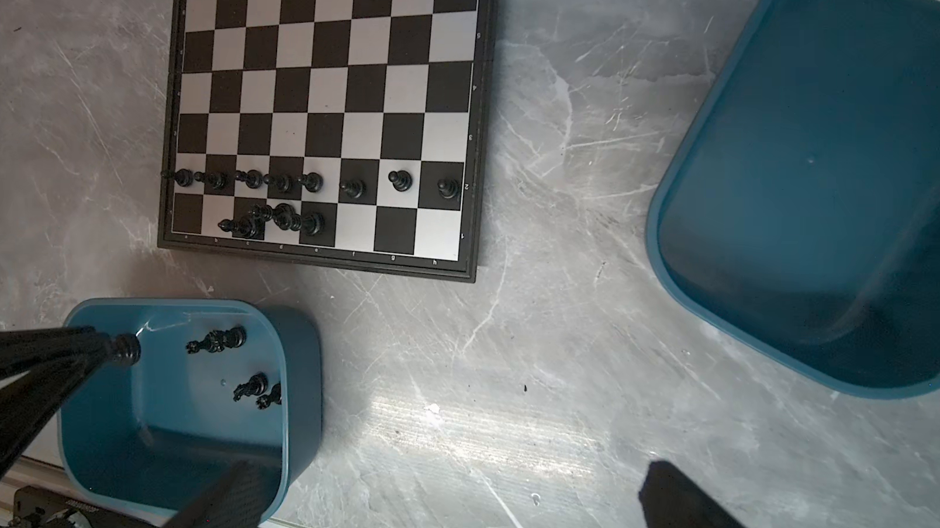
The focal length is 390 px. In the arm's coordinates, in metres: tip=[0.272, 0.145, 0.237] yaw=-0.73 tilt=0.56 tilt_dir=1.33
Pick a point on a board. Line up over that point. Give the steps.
Board: at (327, 93)
Going straight down, the gripper lands at: (527, 331)
Gap right in the picture ≈ -0.162 m
Gap up in the picture ≈ 0.186 m
Picture right, in the arm's axes = (cos(yaw), sin(yaw)) = (cos(-0.73), sin(-0.73)) = (0.745, -0.667)
Picture up, in the arm's axes = (-sin(yaw), cos(yaw)) = (0.667, 0.745)
Move = gap right * picture right + gap up * picture up = -0.162 * (0.745, -0.667) + 0.186 * (0.667, 0.745) = (0.003, 0.247) m
New position = tip + move = (0.272, 0.145) + (0.003, 0.247) = (0.275, 0.392) m
Length of the move = sqrt(0.003^2 + 0.247^2) = 0.247 m
Lined up to begin with (within 0.02 m)? 0.247 >= 0.02, so no
